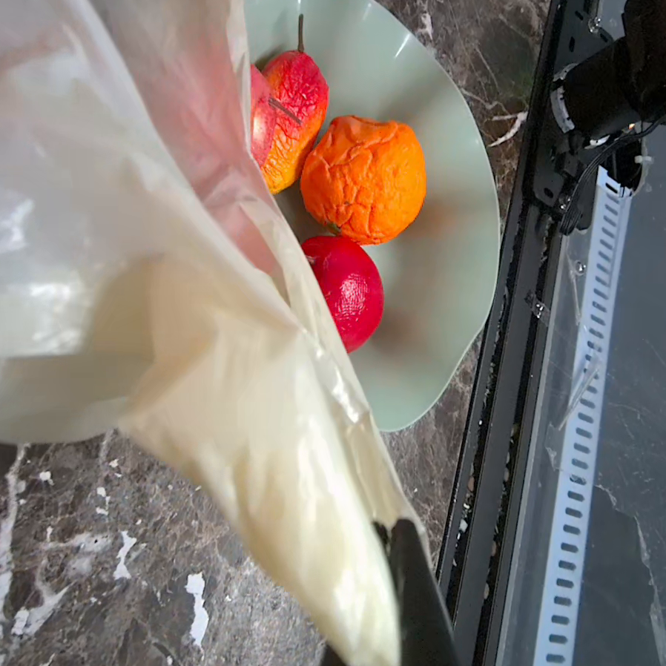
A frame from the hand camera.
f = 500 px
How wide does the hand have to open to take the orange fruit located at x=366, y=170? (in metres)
0.067
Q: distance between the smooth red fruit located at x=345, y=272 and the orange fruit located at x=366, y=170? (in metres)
0.050
